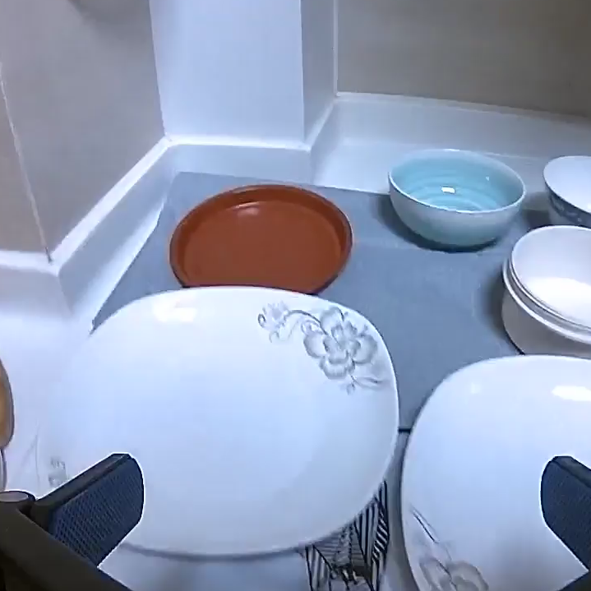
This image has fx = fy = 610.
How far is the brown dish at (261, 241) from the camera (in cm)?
49.5
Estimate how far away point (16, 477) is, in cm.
32.7
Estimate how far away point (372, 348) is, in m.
0.38
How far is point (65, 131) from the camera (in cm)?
40.6
